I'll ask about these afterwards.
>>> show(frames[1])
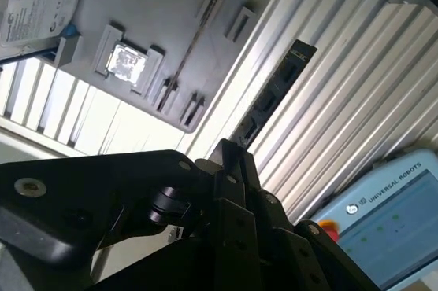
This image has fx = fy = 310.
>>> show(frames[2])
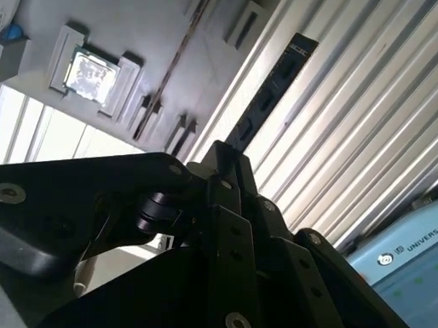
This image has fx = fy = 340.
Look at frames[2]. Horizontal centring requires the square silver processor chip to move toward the right.
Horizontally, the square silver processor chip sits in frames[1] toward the left.
